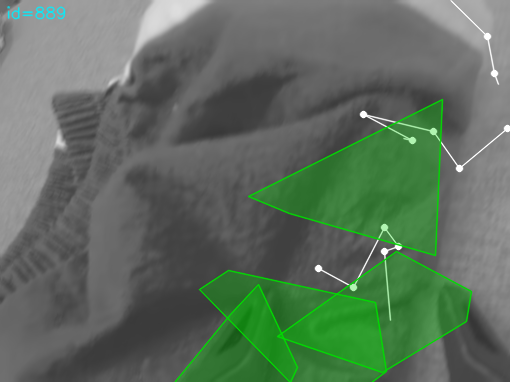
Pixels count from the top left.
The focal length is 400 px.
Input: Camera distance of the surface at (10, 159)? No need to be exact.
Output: 0.30 m
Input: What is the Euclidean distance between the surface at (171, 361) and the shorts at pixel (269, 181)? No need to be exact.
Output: 0.06 m
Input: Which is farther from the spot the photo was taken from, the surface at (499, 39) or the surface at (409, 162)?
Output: the surface at (499, 39)
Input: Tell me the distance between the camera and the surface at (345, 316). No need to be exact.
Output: 0.10 m
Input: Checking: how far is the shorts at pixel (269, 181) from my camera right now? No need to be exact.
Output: 0.10 m
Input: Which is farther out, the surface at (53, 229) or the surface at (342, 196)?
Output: the surface at (53, 229)
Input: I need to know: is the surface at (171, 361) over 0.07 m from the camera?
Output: yes
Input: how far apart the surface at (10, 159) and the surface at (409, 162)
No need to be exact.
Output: 0.28 m
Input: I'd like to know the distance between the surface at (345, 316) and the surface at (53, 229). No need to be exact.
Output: 0.12 m
